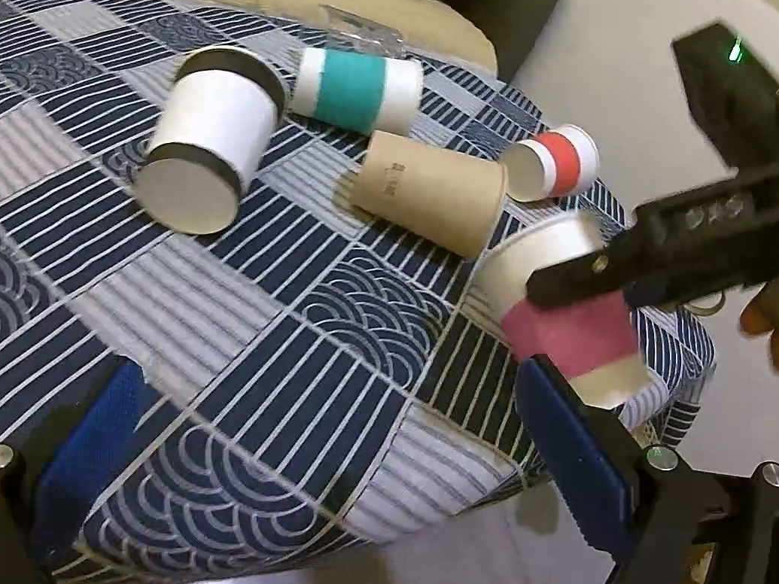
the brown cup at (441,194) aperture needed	0.054 m.
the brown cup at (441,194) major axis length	0.086 m.
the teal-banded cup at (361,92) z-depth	0.331 m.
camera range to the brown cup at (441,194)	0.269 m.
